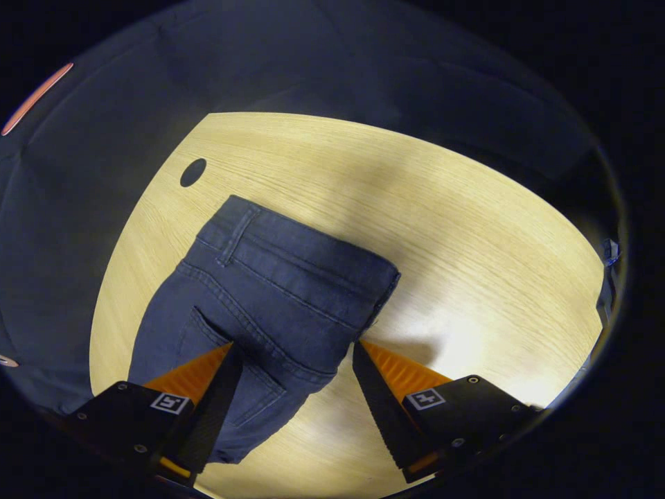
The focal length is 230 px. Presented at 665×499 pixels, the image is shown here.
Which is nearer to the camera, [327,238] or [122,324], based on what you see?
[327,238]

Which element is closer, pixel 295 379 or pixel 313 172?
pixel 295 379

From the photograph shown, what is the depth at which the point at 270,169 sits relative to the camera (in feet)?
0.763

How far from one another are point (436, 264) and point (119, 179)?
0.483m

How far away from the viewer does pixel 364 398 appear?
138mm

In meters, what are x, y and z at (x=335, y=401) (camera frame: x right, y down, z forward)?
(0.010, 0.139, 0.142)

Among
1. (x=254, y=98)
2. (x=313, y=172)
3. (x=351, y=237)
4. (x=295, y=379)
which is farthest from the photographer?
(x=254, y=98)

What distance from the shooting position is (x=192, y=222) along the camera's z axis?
0.238m

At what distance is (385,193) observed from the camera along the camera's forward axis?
192 mm

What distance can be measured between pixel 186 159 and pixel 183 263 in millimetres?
229

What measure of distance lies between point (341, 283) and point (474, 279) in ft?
0.362

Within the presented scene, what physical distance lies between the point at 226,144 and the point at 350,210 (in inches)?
9.21

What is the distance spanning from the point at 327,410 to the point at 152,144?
0.506 meters

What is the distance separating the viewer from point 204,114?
32.0 cm

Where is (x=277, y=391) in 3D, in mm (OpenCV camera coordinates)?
(-36, 124, 134)

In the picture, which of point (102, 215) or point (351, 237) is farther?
point (102, 215)

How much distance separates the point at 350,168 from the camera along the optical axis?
0.209m

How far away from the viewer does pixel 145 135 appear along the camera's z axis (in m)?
0.235

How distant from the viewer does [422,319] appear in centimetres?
15.3

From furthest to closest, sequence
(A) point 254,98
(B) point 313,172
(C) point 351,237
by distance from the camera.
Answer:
(A) point 254,98 → (B) point 313,172 → (C) point 351,237

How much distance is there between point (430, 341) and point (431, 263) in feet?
0.224

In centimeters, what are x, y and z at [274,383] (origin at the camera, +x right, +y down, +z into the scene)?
(-3.9, 11.6, 13.7)

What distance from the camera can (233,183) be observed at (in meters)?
0.240
